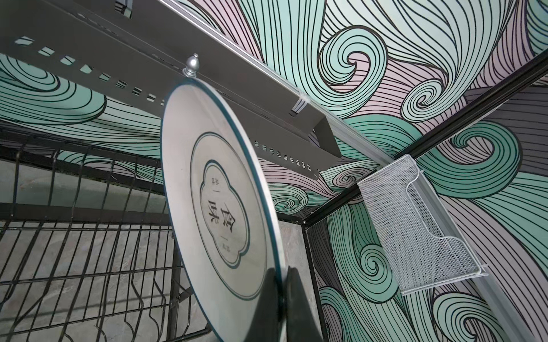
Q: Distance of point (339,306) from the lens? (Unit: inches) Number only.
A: 24.1
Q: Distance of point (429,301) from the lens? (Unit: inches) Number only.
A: 17.7
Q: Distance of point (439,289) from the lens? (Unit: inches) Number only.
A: 17.3
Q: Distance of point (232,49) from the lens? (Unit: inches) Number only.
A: 11.4
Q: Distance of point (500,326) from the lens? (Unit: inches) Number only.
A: 14.1
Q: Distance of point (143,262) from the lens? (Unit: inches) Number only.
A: 15.5
